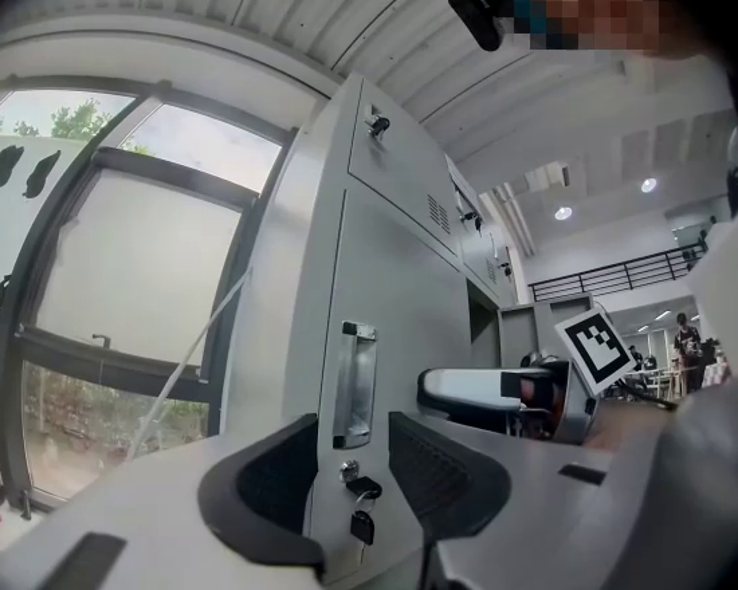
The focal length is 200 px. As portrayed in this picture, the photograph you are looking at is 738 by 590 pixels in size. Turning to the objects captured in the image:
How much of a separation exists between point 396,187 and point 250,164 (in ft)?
3.666

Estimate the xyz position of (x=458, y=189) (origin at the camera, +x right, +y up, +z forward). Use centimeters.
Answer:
(25.6, 30.2, 53.6)

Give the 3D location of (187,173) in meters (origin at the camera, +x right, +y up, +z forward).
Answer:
(-0.824, 0.595, 0.668)

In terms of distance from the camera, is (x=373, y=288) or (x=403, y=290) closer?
(x=373, y=288)

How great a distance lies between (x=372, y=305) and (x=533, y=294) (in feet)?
24.235

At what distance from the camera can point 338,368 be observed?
0.156 m

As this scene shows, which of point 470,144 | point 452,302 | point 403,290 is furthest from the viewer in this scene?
point 470,144

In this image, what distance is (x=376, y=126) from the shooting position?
11.13 inches

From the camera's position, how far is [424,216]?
33.3 cm

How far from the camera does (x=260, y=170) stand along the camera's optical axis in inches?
38.55

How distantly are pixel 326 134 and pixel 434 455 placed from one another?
14.11 inches

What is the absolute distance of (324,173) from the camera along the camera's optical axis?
0.662 feet

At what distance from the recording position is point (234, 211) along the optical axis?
2.700 feet

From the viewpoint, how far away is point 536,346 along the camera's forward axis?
44.5 cm

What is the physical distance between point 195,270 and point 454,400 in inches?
36.77

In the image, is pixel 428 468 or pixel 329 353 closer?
pixel 428 468

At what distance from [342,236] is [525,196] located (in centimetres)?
608.8

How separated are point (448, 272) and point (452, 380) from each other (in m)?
0.232

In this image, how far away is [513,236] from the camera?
5238 mm

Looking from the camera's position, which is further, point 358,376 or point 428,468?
point 358,376

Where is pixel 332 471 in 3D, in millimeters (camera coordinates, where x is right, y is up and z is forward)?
(-27, -140, 126)

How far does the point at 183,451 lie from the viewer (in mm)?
38

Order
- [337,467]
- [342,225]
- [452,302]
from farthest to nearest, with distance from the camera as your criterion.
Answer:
1. [452,302]
2. [342,225]
3. [337,467]
